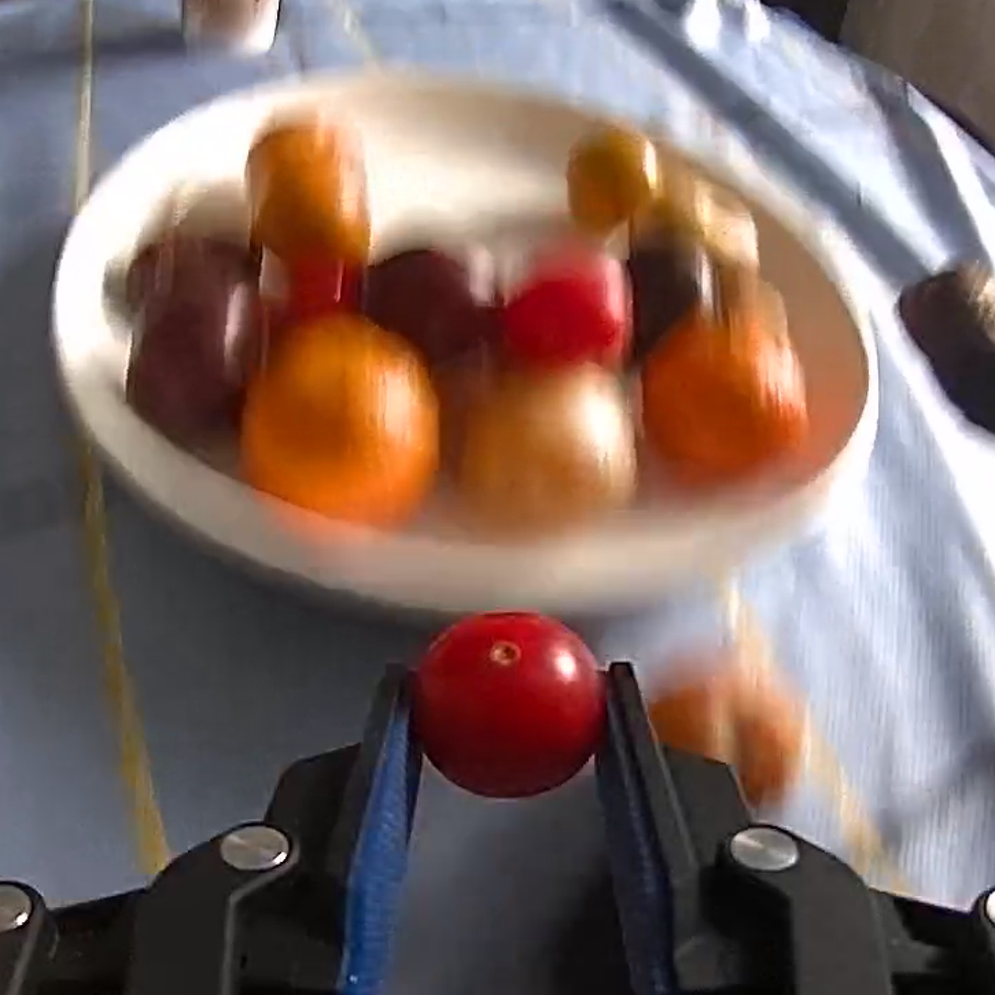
If you pan a magnifier downward starting at the photo's top edge, which of the orange seen at 338,424 or the small red tomato seen at 505,708 does it pass over first?
[1] the orange
[2] the small red tomato
1
Is the list [the orange seen at 338,424, the small red tomato seen at 505,708] already sorted by image x from smallest to largest, with x growing rightward?
[1] no
[2] yes
2
To switch this shot from landscape to portrait, suppose you rotate it a quarter turn to the left, counterclockwise. Would the small red tomato seen at 505,708 then sit below or above the orange seen at 338,424?
[1] below
[2] above
2
If paint floods the photo upward from the bottom, does the small red tomato seen at 505,708 stay clear of it longer than the orange seen at 338,424?
[1] yes
[2] no
2
